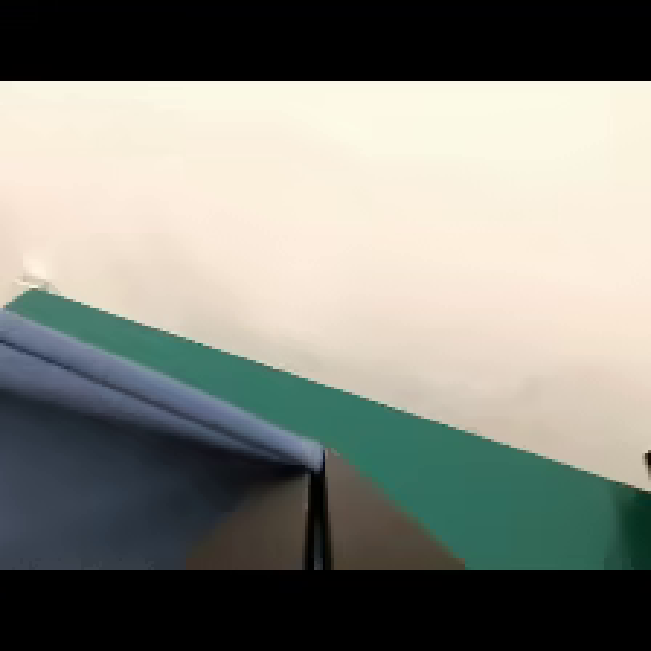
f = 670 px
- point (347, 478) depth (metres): 0.15
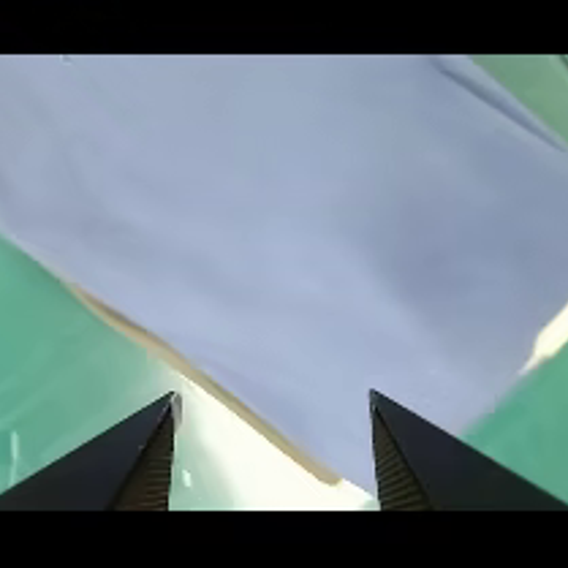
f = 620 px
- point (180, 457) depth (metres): 0.42
